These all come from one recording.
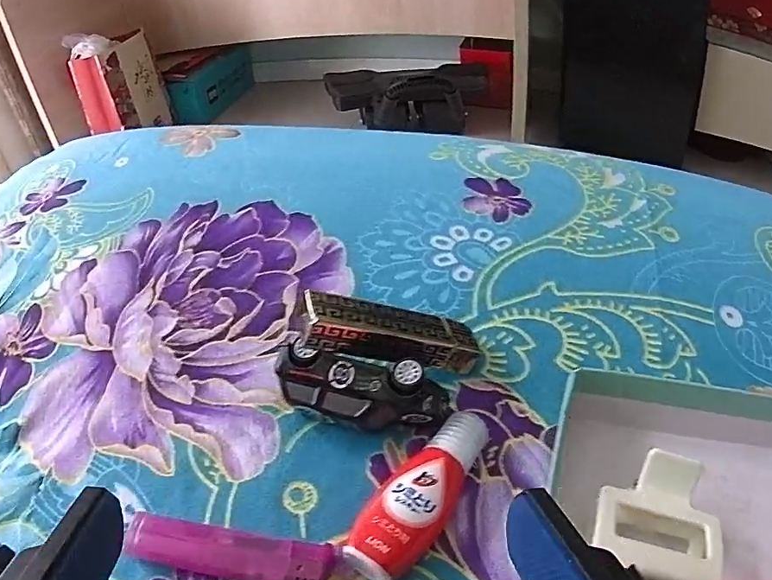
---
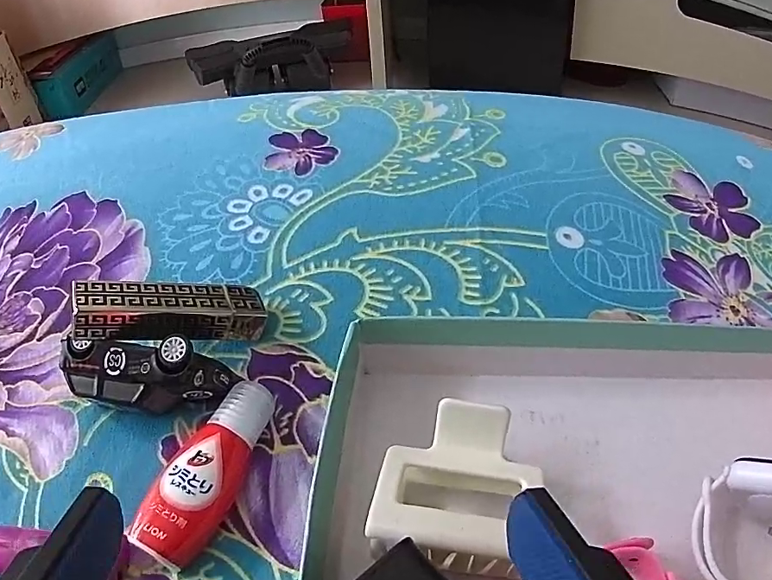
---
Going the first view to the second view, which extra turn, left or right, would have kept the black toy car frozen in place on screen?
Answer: left
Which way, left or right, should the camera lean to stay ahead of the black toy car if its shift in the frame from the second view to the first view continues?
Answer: right
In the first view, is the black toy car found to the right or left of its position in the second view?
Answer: right
